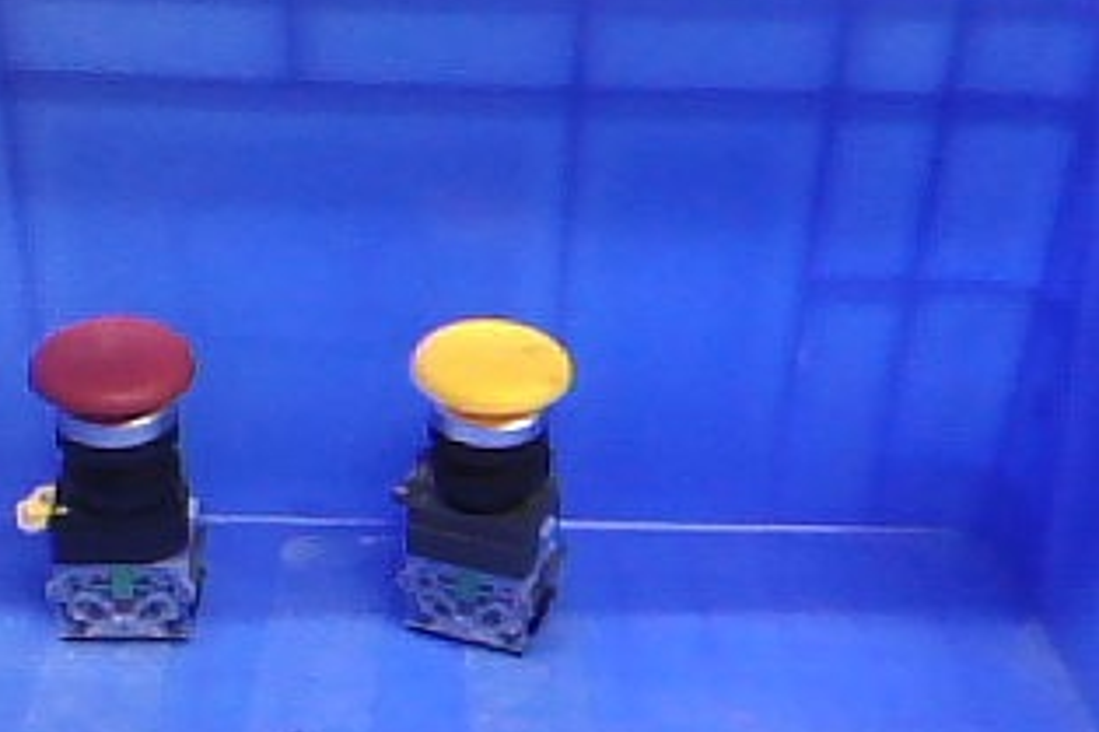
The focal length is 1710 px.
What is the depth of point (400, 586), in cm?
42.4
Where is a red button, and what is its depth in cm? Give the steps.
Pixel: (110, 366)
Endpoints: (33, 369), (194, 369)
Size in pixels = 194 - 33 = 161 px
Real size: about 3.6 cm
Depth = focal length * real size / size in pixels = 1710 * 3.6 / 161 = 38.2 cm
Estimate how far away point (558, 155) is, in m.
0.418
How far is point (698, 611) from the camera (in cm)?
44.2
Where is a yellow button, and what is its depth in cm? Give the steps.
Pixel: (488, 373)
Endpoints: (414, 373), (572, 373)
Size in pixels = 572 - 414 = 158 px
Real size: about 3.6 cm
Depth = focal length * real size / size in pixels = 1710 * 3.6 / 158 = 39.0 cm
